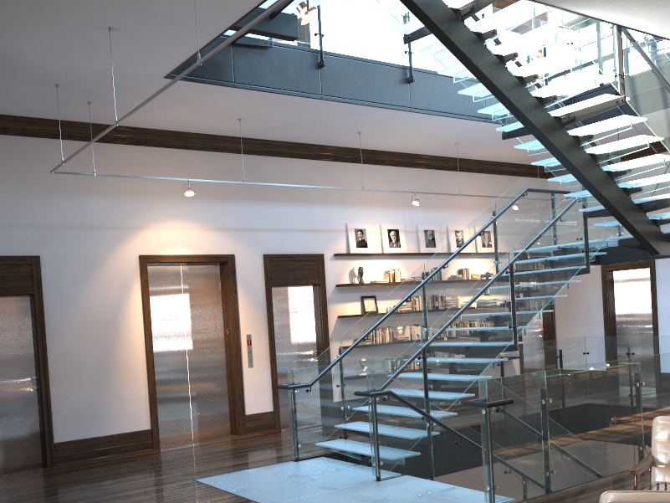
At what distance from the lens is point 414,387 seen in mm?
7829

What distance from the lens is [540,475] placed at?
644 cm

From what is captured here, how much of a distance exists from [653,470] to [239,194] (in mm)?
7566

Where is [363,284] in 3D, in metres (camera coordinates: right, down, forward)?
(0.47, 0.54, 12.17)

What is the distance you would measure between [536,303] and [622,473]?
2.56m

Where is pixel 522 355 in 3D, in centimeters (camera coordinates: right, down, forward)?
(284, 157, 1115)

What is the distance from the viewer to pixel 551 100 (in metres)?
8.02

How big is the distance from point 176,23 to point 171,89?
1.92 meters

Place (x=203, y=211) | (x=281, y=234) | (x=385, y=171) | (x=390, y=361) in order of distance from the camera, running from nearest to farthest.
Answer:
(x=390, y=361) < (x=203, y=211) < (x=281, y=234) < (x=385, y=171)

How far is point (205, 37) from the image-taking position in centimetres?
725

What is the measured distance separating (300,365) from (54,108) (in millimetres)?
5216

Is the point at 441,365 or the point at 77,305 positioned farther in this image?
the point at 77,305

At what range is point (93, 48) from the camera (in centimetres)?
736

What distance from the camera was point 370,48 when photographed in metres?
10.00

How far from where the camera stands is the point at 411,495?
22.0ft

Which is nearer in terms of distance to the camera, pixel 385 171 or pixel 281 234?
pixel 281 234

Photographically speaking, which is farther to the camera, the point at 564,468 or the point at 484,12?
the point at 484,12

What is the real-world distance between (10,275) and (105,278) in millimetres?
1193

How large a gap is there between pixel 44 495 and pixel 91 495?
561mm

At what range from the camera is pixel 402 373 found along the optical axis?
7.76 meters

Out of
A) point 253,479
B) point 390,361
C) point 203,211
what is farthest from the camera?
point 203,211

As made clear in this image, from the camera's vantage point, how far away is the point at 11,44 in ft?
23.4

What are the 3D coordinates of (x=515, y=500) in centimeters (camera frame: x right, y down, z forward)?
(160, 219, 634)
